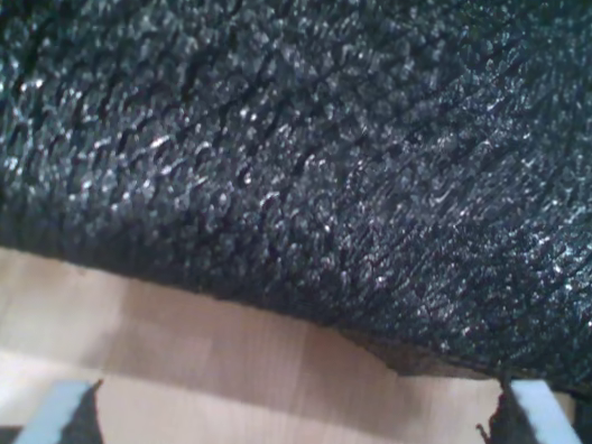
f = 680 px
Judge whether the pale wooden desk @ x=178, y=354 lies more than 0.2 m away from the camera.
Options: No | Yes
Yes
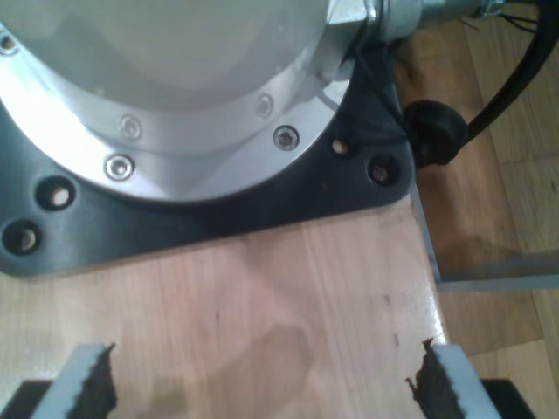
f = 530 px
Judge whether the point at x=354, y=286 lies more than 0.1 m away from the camera.
Options: Yes | No
Yes
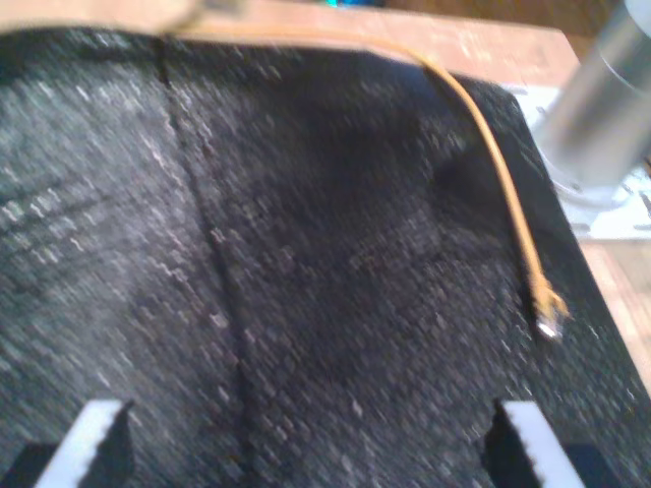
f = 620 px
Judge whether the white plate @ x=590, y=220 lies more than 0.9 m away from the camera.
Options: Yes | No
No
